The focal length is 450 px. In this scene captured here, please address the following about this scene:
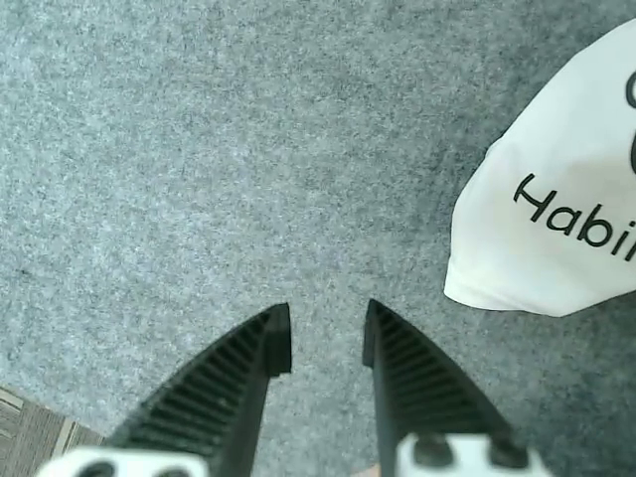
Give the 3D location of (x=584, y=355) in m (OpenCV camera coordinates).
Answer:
(0.144, 0.062, 0.241)

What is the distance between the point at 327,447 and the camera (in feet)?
0.873

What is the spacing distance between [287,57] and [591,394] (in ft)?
0.819

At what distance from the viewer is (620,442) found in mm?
241

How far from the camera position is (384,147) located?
251 millimetres

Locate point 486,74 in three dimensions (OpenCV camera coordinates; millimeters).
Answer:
(90, -88, 238)

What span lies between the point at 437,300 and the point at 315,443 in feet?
0.368

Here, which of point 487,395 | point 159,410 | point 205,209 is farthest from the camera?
point 205,209

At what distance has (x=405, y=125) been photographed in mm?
248

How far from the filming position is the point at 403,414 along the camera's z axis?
0.287 ft

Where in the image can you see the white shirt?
(556,229)

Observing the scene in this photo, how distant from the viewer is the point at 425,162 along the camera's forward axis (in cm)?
24.7

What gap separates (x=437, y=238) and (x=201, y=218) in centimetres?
13.9

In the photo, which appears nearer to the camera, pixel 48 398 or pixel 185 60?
pixel 185 60

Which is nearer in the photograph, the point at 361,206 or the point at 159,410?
the point at 159,410

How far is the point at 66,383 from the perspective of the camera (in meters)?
0.292

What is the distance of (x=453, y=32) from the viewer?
0.240 meters

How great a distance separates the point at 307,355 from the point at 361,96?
15.2 centimetres
